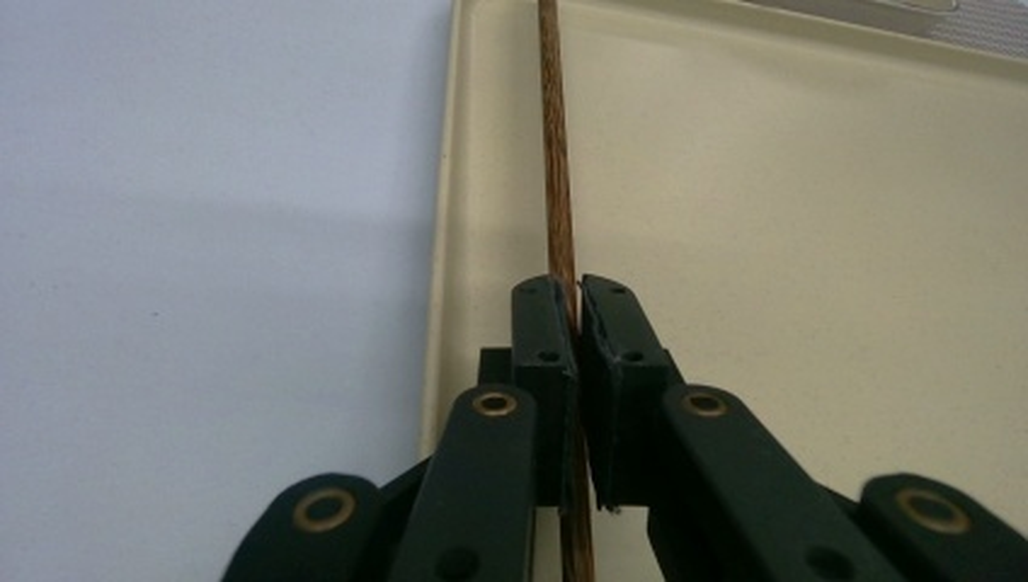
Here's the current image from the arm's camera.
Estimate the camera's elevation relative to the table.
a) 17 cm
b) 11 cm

b

